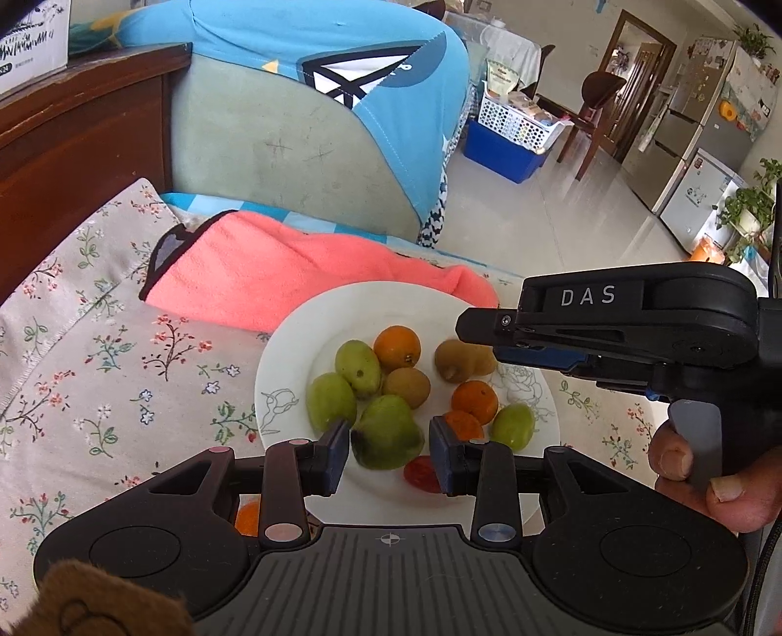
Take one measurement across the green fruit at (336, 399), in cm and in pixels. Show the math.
Actual size ≈ 2.7 cm
Edges: (306, 407), (354, 395)
Apparent size = √((354 - 306)² + (407 - 395)²) = 49 px
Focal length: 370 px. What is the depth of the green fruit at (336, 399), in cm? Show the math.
Depth = focal length · actual size / apparent size = 370 · 2.7 / 49 = 20.4 cm
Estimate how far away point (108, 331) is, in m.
0.211
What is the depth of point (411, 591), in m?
0.047
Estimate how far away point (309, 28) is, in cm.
23.4
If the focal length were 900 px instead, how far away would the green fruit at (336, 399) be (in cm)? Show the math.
Depth = focal length · actual size / apparent size = 900 · 2.7 / 49 = 49.6 cm
